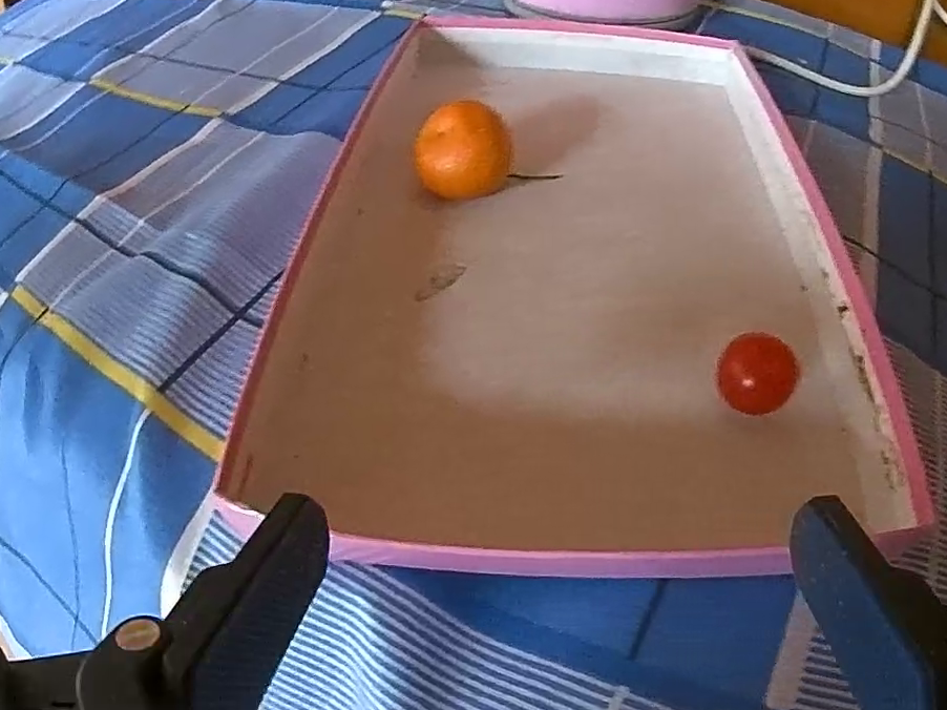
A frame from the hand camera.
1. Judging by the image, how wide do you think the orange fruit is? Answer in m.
0.039
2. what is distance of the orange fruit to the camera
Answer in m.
0.243
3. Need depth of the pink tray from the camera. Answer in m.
0.204
